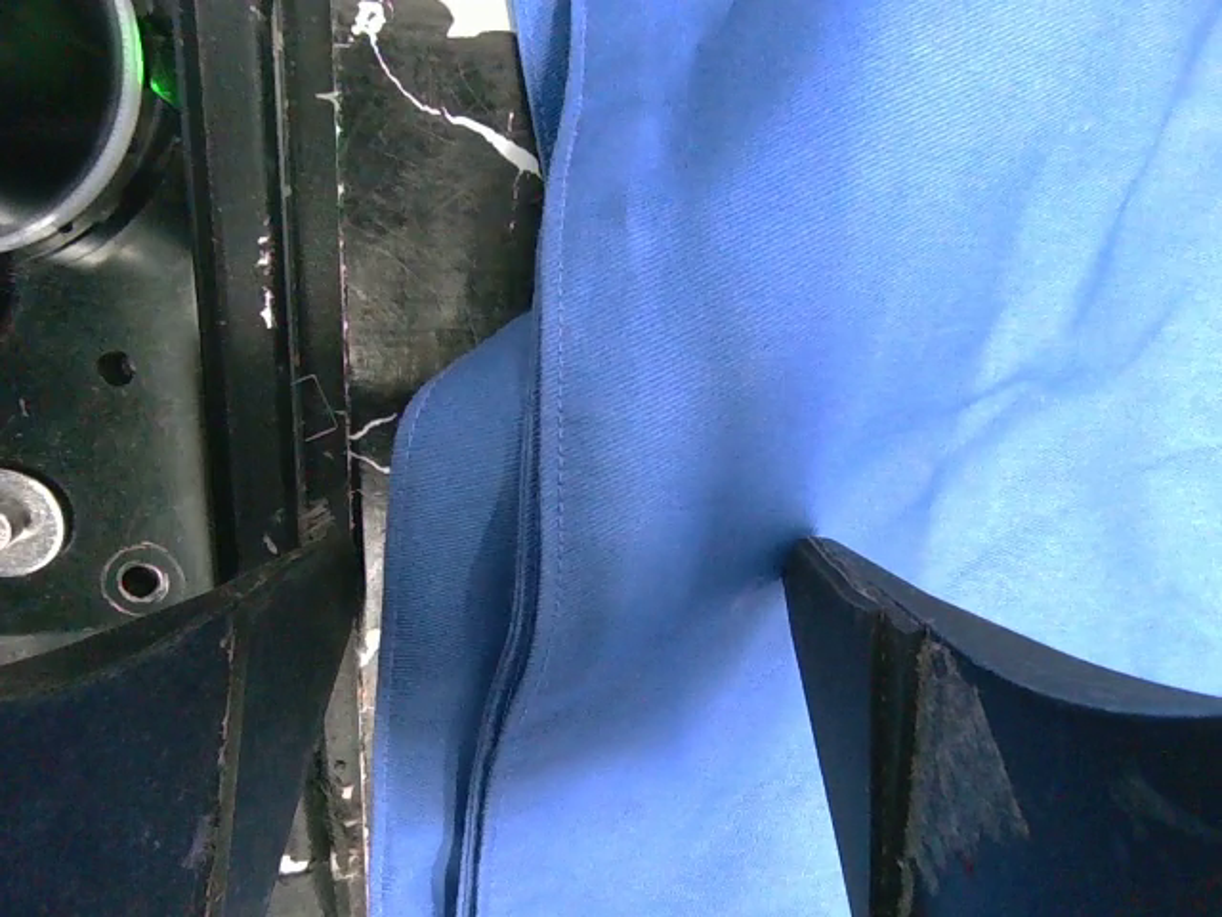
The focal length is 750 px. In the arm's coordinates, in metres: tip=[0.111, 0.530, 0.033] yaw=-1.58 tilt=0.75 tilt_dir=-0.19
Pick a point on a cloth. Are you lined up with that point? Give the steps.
Cloth: at (881, 266)
Where the gripper would land, going straight down: (571, 550)
Offset right in the picture ≈ 0.056 m
Offset up in the picture ≈ 0.056 m
Picture right, in the arm's axes = (cos(yaw), sin(yaw)) = (cos(-1.58), sin(-1.58)) = (-0.009, -1.000)
Picture up, in the arm's axes = (-sin(yaw), cos(yaw)) = (1.000, -0.009)
Move = offset right × picture right + offset up × picture up = 0.056 × (-0.009, -1.000) + 0.056 × (1.000, -0.009) = (0.055, -0.057) m
New position = tip + move = (0.111, 0.530) + (0.055, -0.057) = (0.166, 0.473) m
Length of the move = √(0.055² + (-0.057)²) = 0.079 m
Lined up (within 0.02 m)? 0.079 ≥ 0.02, so no
